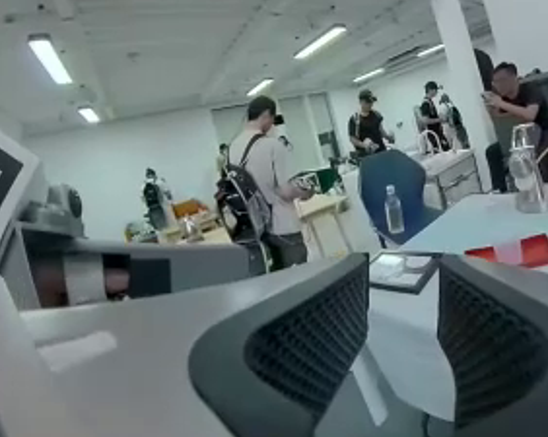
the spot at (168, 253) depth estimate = 0.6ft
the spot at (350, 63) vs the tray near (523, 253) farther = the spot at (350, 63)
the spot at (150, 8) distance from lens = 8.2ft
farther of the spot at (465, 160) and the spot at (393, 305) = the spot at (465, 160)
